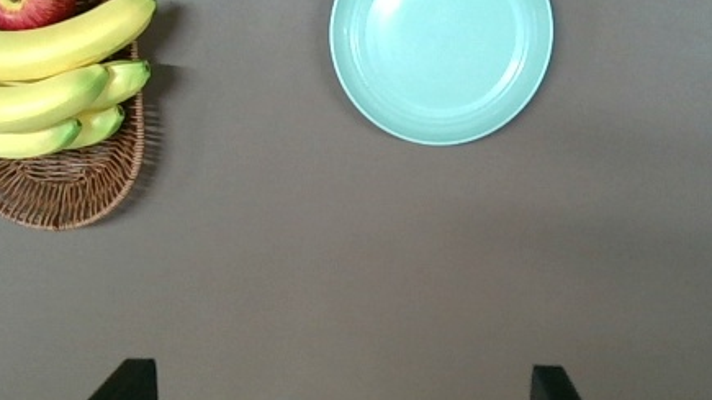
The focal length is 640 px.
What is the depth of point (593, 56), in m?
0.587
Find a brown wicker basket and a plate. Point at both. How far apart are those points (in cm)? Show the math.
Brown wicker basket: at (61, 190), depth: about 63.1 cm
Plate: at (442, 18), depth: about 58.1 cm
Difference in the image plane: about 40.9 cm
Depth difference = 63.1 - 58.1 = 5.0 cm
Straight-line distance = sqrt(difference in the image plane^2 + depth difference^2) = sqrt(40.9^2 + 5.0^2) = 41.2 cm
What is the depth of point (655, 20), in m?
0.577
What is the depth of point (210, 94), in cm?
61.3
